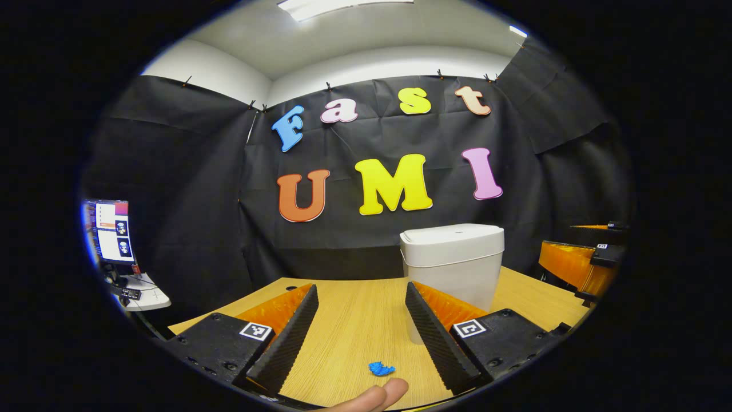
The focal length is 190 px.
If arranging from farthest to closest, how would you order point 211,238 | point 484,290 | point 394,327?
point 211,238, point 394,327, point 484,290

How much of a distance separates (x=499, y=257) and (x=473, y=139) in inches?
28.40

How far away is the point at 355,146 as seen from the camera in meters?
0.805

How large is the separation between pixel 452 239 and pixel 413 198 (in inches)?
19.60

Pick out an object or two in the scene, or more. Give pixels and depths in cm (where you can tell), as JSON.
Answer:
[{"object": "small white side table", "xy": [145, 297]}, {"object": "computer monitor", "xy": [110, 230]}, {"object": "light wooden tabletop", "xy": [354, 326], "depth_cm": 36.2}, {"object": "white plastic desktop garbage bin", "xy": [453, 265], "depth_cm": 24.2}]

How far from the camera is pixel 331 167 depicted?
81.2 centimetres

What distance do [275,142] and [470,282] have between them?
108.8cm

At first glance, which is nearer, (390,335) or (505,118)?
(390,335)

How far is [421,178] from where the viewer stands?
28.95 inches

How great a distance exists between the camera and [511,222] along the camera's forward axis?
2.053 ft

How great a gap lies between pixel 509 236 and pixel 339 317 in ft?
2.536

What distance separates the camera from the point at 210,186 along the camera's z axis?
687 mm

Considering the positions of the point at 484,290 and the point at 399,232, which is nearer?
the point at 484,290

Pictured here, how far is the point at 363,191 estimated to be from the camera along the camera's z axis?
770mm

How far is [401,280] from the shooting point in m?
0.657

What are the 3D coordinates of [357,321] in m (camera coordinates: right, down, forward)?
(-0.016, 0.326, 0.383)

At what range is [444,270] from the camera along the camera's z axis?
0.245 metres

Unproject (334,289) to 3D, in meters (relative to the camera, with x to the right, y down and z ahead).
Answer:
(-0.107, 0.343, 0.621)
